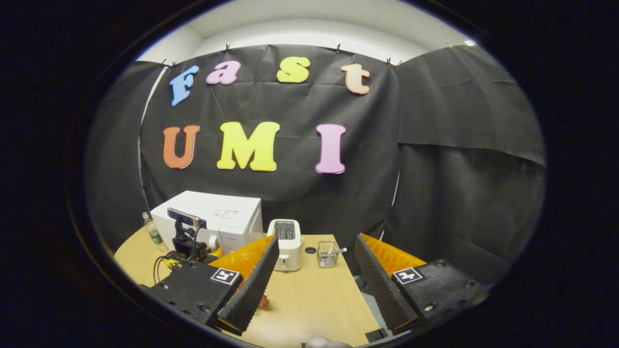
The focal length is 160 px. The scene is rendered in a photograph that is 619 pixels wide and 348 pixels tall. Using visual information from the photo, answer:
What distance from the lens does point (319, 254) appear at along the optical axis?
53.7 centimetres

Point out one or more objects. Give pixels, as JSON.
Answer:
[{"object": "wooden table", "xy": [310, 295]}]

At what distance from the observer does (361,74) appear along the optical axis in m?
0.762

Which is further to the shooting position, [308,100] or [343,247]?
[343,247]

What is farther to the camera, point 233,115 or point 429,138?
point 233,115

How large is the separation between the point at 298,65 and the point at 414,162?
0.973 meters

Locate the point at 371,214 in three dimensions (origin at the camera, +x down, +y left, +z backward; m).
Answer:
(0.268, -0.385, -0.912)

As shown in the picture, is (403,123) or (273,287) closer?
(273,287)

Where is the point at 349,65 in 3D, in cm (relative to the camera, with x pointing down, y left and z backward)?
(-85.0, -25.3, -74.7)

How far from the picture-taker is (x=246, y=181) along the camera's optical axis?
0.820 metres

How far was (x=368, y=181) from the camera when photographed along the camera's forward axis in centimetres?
87.6

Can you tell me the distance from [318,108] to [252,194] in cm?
68.0

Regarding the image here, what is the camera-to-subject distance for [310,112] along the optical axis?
80.8 centimetres

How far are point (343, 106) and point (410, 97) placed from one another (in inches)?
17.59

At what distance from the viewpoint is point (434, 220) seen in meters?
0.565

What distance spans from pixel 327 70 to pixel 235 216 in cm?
104.4

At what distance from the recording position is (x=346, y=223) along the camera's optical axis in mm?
910

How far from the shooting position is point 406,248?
710 mm
